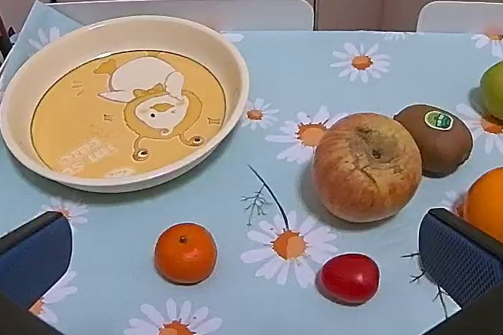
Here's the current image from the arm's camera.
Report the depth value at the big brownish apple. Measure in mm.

322 millimetres

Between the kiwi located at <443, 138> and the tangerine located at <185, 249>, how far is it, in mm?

194 millimetres

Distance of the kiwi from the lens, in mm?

368 millimetres

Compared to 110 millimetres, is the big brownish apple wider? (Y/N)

N

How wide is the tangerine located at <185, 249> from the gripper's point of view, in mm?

38 millimetres

